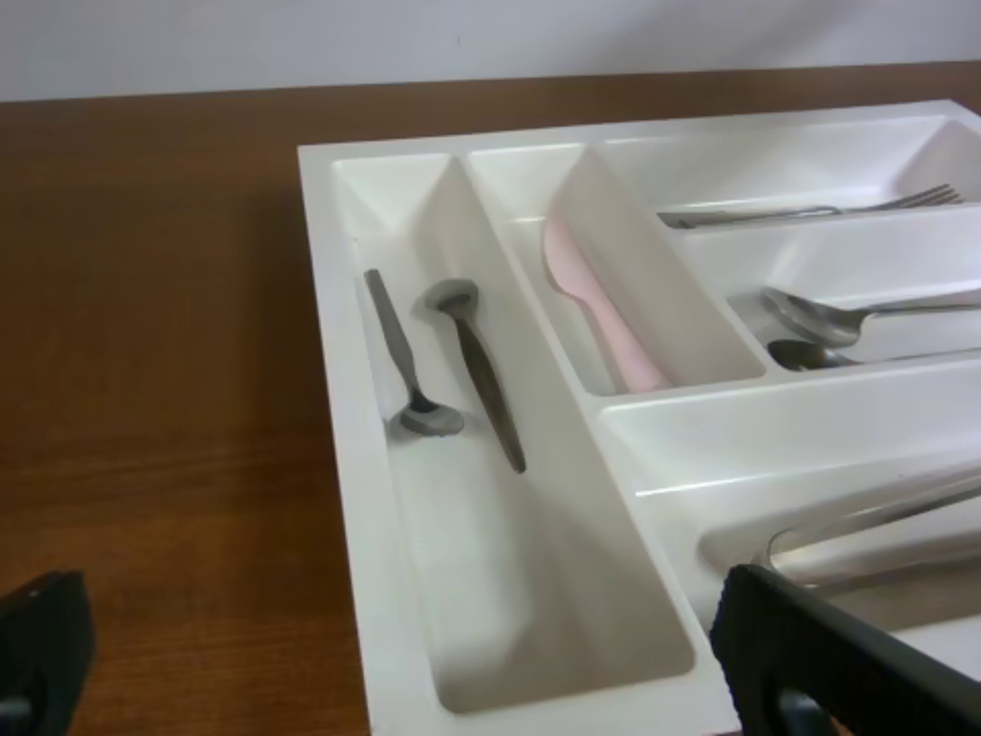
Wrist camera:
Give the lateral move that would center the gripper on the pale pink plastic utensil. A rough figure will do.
Right 9 cm
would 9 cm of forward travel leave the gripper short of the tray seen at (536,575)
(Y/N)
Y
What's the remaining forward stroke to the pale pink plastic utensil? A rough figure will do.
About 30 cm
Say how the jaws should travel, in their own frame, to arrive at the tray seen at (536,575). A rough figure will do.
Right 5 cm / down 11 cm / forward 12 cm
